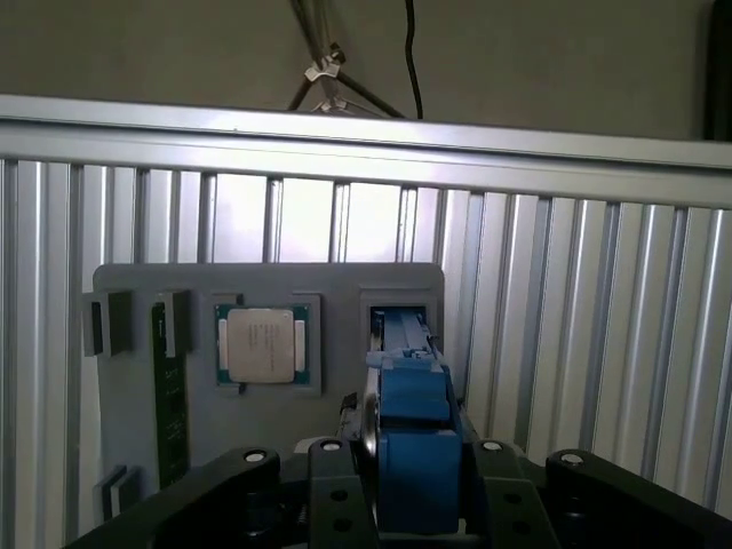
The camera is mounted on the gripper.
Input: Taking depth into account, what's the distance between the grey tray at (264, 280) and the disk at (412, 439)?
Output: Approximately 176 mm
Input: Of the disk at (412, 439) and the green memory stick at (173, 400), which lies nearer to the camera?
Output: The disk
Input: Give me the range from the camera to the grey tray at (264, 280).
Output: Approximately 265 mm
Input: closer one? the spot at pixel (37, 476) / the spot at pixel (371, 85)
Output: The spot at pixel (37, 476)
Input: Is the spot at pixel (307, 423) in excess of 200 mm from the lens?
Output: Yep
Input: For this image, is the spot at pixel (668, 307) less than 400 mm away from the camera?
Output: Yep
